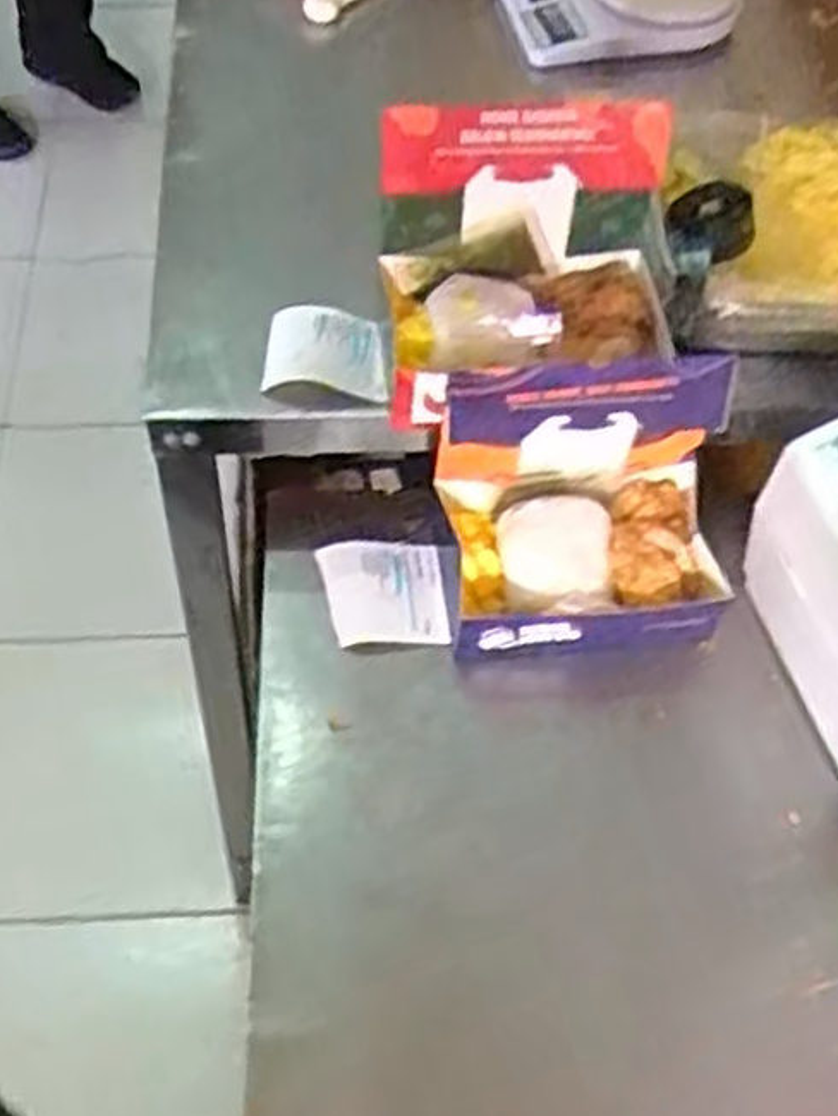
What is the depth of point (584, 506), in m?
0.730
